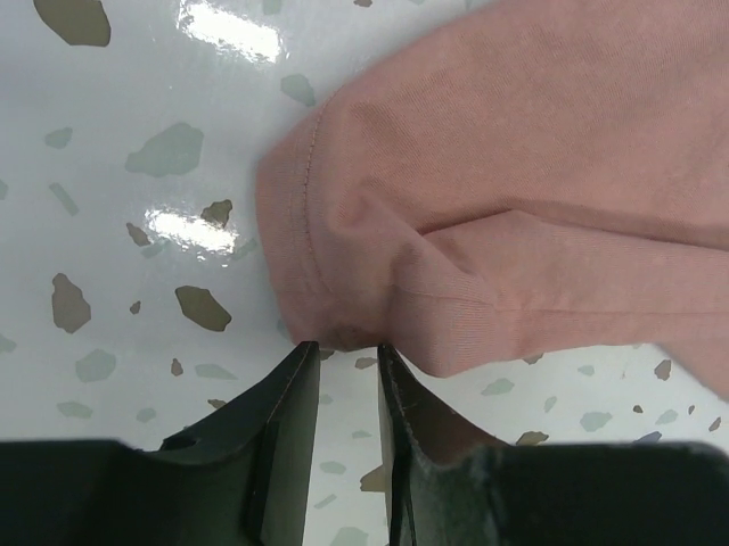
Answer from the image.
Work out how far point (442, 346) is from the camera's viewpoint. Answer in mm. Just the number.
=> 143
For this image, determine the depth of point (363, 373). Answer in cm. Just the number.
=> 17.3
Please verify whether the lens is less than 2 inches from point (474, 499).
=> yep
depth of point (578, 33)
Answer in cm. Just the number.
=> 12.7
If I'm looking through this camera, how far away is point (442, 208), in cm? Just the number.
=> 14.9
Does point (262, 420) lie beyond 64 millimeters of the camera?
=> yep
